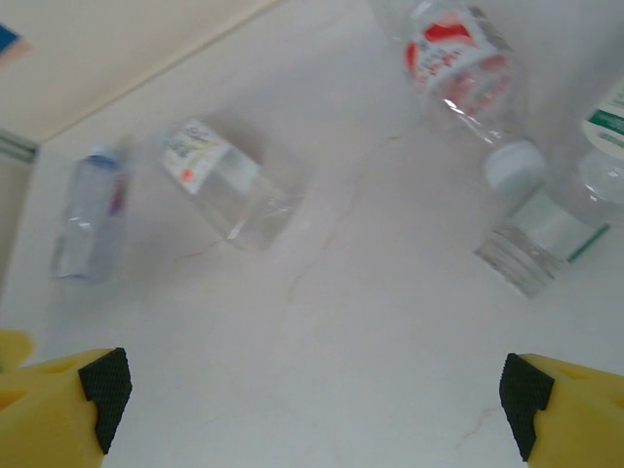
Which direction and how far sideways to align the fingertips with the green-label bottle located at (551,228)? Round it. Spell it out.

Twelve centimetres right

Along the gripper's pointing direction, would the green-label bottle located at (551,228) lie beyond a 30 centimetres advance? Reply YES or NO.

NO

